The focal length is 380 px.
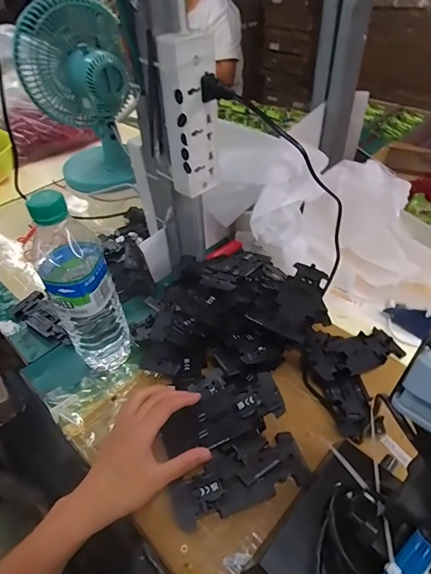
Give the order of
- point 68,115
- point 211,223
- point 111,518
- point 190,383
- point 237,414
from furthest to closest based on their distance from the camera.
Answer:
1. point 68,115
2. point 211,223
3. point 190,383
4. point 237,414
5. point 111,518

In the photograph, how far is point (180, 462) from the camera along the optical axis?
35.1cm

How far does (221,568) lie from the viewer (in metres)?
0.318

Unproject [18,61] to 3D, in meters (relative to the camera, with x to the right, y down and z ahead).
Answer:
(-0.353, -0.405, 0.674)

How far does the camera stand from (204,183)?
0.456m

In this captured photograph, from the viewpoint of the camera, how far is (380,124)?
1.338 metres

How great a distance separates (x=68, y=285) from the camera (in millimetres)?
359

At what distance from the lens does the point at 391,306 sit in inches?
19.79

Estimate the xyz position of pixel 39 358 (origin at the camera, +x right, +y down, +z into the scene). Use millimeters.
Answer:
(-220, 89, 476)

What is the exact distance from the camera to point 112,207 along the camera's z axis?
742 millimetres

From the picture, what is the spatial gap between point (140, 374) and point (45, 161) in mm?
654

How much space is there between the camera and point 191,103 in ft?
1.261

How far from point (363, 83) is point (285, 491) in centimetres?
269.2

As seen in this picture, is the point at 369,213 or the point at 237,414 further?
the point at 369,213

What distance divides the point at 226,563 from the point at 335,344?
9.72 inches

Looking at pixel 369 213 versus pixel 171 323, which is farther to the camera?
pixel 369 213

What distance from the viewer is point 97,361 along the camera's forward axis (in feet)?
1.548

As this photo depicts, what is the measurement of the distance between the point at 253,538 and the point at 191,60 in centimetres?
43.5

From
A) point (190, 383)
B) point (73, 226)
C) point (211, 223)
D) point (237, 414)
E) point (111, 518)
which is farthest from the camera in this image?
point (211, 223)

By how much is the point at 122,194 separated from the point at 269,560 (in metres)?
0.637

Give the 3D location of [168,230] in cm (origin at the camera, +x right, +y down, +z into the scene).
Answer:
(-6.5, -7.9, 52.7)

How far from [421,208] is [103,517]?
0.645 m
